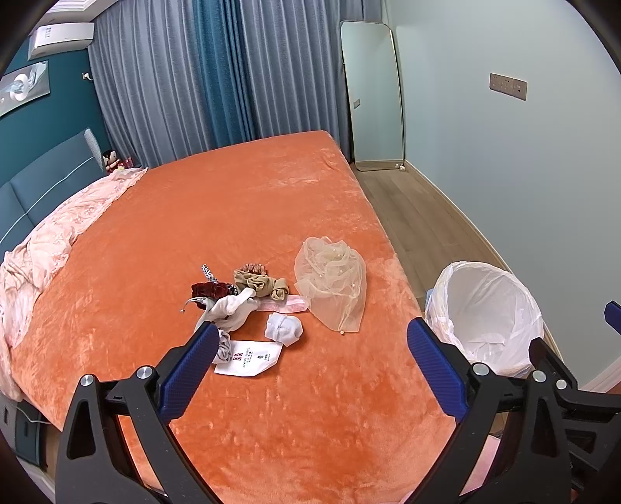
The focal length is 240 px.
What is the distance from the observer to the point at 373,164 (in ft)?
6.784

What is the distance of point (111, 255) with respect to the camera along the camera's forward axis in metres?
0.666

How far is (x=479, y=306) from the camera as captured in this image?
458mm

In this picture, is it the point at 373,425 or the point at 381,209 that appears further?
the point at 381,209

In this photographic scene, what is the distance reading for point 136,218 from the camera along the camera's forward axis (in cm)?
86.0

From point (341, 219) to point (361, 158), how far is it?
1.673 meters

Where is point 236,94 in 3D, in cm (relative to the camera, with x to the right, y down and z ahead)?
(-61.3, -129.6, 157.8)

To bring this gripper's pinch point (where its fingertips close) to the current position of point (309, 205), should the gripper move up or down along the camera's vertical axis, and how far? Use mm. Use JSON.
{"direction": "up", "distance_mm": 176}

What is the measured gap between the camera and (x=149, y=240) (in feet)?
2.293

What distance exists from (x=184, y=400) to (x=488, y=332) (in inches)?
24.67

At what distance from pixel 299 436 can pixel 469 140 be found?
1.533m

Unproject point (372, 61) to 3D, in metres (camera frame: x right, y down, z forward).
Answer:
(0.527, -1.652, 1.532)

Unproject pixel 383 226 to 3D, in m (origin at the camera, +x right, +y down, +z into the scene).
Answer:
(0.435, -0.155, 1.396)

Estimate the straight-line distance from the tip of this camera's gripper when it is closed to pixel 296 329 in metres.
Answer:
0.244

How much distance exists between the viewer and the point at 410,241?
4.156 feet

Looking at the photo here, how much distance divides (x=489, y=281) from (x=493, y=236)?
0.876 meters

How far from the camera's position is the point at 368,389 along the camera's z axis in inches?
11.77

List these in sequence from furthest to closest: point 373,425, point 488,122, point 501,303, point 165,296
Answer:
point 488,122
point 165,296
point 501,303
point 373,425

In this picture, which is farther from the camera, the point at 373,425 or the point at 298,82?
the point at 298,82

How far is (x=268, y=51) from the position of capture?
4.546ft

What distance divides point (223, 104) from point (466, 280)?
81.45 inches

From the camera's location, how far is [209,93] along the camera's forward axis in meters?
1.534

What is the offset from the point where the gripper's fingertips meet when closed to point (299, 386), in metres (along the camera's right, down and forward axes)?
(-0.018, 0.167, 0.187)

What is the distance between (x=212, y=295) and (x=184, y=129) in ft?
6.759

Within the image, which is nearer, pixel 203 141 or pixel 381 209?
pixel 381 209

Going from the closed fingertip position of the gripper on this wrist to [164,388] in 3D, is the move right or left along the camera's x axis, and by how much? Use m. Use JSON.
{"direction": "left", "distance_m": 0.050}

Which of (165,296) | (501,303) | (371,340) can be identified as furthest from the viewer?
(165,296)
